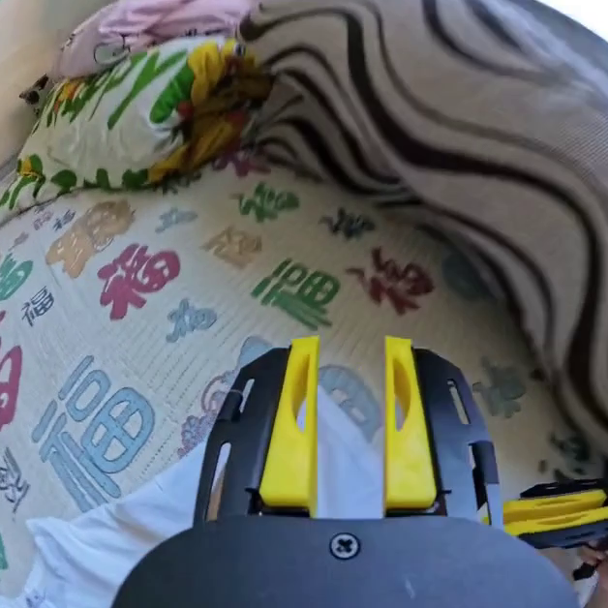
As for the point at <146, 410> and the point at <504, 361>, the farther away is the point at <504, 361>.
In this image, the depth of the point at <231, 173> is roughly 56.6 cm.
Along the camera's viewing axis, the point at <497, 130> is 18.2 cm out.
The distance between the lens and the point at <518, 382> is 30.0 cm.
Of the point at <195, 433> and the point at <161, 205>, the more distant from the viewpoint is the point at <161, 205>.
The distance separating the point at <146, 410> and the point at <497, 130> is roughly 45.1 cm.
